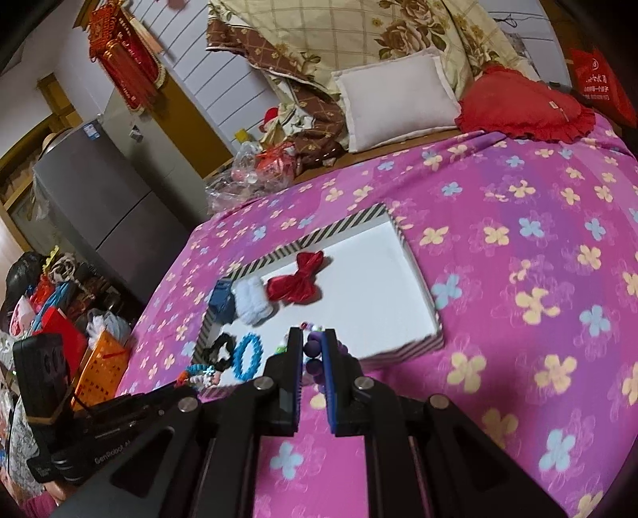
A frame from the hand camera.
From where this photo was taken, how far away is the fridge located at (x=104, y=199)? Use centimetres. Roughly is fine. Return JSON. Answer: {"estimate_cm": 99}
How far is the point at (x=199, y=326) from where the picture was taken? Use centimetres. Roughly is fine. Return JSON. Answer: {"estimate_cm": 45}
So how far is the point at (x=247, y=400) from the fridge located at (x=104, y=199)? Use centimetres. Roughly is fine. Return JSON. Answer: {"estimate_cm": 154}
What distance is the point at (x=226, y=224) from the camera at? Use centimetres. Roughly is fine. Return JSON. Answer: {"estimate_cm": 81}
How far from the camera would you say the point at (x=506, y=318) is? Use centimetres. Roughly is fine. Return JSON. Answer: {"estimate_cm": 17}
